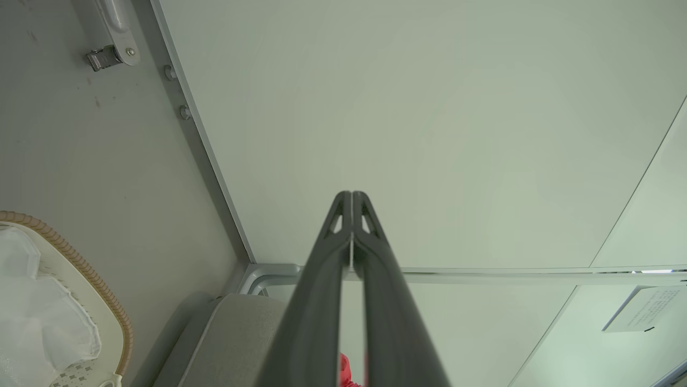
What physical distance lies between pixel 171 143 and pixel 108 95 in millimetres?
180

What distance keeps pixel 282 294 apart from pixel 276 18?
0.891 meters

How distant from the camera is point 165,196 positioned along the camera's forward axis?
0.634m

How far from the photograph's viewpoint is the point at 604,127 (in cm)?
55.1

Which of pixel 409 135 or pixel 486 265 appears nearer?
pixel 409 135

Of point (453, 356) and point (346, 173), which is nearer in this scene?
point (346, 173)

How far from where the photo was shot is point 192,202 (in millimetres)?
728

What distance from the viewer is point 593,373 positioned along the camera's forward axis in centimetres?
104.5

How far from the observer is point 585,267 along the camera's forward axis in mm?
790

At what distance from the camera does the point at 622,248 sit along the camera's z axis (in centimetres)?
71.7

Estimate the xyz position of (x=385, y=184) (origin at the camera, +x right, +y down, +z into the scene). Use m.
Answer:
(0.113, 0.001, 0.708)

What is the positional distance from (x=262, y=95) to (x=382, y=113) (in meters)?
0.285

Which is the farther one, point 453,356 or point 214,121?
point 453,356

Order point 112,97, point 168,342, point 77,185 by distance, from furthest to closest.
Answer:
point 168,342 > point 112,97 > point 77,185

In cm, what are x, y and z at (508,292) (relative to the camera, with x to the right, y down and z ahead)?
(54.7, 36.4, 84.9)

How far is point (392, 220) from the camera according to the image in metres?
0.773

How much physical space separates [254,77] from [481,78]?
491mm

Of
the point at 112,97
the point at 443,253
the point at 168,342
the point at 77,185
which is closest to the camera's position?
the point at 77,185

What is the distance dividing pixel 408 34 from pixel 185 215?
2.317ft

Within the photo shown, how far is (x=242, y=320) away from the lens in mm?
640

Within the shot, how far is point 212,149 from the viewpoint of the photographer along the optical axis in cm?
69.4

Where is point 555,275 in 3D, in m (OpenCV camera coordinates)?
(0.658, 0.288, 0.788)

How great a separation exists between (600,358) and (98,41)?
188.5 centimetres
